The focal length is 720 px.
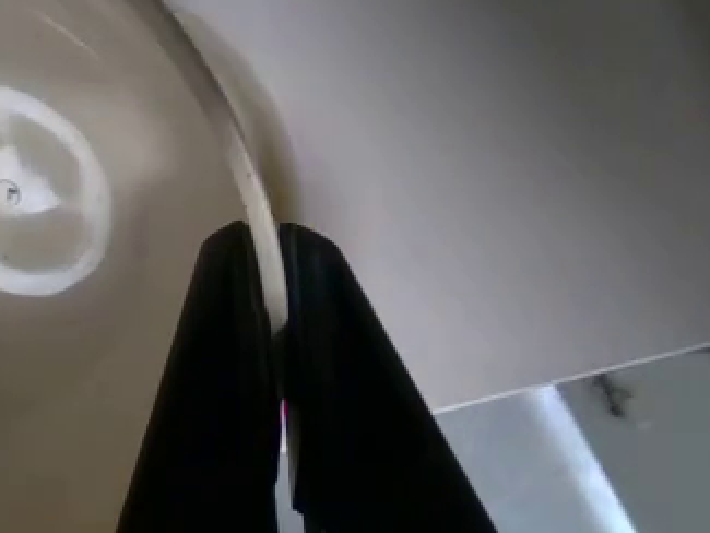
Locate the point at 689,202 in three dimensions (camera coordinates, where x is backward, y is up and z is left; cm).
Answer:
(-21.8, 1.8, -9.0)

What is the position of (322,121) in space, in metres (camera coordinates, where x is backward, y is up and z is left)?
(-0.220, 0.044, 0.011)

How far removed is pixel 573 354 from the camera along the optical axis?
0.733 ft

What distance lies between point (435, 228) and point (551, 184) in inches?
1.34

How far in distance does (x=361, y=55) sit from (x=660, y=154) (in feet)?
0.287

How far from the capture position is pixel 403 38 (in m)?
0.217

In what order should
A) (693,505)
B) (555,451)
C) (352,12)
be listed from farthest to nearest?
(555,451)
(693,505)
(352,12)

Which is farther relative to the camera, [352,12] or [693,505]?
[693,505]

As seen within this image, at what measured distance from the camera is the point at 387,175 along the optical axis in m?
0.220

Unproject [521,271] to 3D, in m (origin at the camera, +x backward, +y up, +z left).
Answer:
(-0.221, -0.002, -0.047)

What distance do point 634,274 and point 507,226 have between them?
3.7 centimetres

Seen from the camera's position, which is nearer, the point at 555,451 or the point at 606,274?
the point at 606,274

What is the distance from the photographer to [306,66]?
8.58 inches

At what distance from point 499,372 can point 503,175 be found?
5.8cm

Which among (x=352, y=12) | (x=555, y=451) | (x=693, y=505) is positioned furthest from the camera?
(x=555, y=451)

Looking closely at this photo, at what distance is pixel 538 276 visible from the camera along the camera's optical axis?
0.221 metres

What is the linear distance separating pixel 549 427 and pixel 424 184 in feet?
1.508

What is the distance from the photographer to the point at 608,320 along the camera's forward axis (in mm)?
222

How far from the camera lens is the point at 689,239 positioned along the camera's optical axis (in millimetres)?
219

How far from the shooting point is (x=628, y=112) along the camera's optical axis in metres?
0.216

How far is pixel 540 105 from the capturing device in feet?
0.711

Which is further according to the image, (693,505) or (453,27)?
(693,505)

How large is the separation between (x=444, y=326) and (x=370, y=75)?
78 mm
